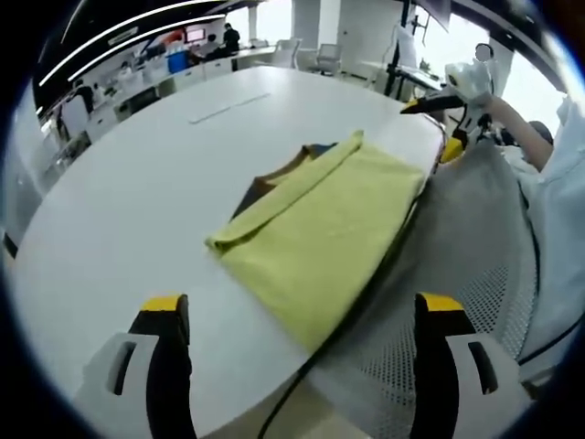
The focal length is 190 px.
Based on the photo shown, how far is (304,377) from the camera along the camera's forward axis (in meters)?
0.144

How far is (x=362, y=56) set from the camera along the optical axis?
3376 millimetres

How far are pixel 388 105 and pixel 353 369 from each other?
0.795m

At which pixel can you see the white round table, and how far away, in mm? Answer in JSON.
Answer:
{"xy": [155, 173], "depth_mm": 320}

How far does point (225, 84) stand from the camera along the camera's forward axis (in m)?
0.726

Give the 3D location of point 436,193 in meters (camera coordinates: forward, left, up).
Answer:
(0.314, -0.271, 0.042)

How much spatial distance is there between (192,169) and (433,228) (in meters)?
0.445

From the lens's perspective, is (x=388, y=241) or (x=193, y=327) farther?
(x=388, y=241)

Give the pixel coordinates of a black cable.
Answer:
(366, 294)

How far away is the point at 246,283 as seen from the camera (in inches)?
7.95

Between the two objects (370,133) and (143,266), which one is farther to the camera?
(370,133)

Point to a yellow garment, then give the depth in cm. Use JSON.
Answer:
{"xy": [319, 224], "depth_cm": 25.2}

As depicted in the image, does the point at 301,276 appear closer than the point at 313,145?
Yes

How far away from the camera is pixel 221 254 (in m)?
0.217

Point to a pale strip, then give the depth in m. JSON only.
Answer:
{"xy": [228, 107], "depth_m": 0.516}

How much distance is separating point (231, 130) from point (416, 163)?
0.439 metres

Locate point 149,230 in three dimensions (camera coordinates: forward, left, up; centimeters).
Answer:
(23.8, 23.9, -2.5)

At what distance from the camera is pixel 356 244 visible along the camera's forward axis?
0.232m

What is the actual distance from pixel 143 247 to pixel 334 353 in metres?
0.293

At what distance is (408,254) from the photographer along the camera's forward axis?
23.5 centimetres

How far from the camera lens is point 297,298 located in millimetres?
186
